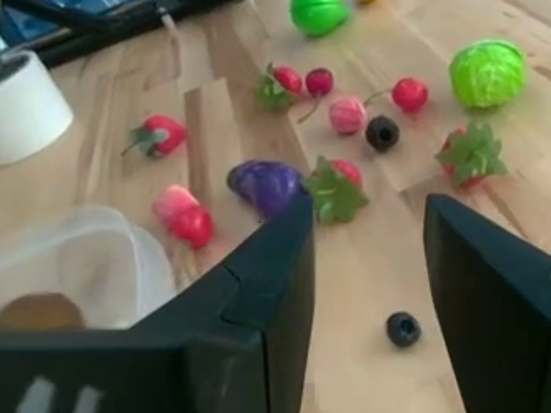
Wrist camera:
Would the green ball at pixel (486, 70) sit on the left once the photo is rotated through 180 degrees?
yes
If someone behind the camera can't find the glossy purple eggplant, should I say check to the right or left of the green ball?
left
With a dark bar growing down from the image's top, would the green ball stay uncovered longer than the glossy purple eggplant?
no
